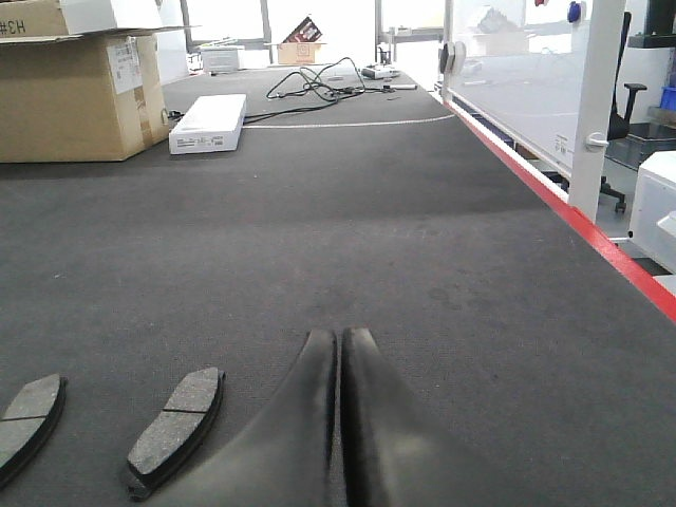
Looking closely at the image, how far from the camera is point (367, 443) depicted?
0.262ft

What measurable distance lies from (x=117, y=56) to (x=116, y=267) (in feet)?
2.152

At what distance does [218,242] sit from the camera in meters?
0.671

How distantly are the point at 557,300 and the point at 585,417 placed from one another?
16.0cm

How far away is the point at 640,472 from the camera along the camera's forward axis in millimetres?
314

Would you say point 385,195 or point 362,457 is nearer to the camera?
point 362,457

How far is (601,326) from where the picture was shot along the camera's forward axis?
0.457 m

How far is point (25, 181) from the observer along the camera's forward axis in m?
1.009

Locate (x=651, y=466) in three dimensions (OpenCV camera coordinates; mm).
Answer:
(188, 139, 318)

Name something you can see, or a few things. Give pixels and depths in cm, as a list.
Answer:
- white frame post (593, 105): 70.6 cm

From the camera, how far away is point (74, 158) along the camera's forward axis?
112.0cm

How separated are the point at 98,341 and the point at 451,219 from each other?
1.499ft

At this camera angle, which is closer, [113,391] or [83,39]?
[113,391]

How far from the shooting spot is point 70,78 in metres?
1.055

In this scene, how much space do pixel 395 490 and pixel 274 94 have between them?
2.081 m

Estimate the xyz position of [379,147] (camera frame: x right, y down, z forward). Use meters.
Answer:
(0.090, -0.193, 1.137)

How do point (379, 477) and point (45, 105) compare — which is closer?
point (379, 477)

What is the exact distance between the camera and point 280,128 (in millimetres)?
1412
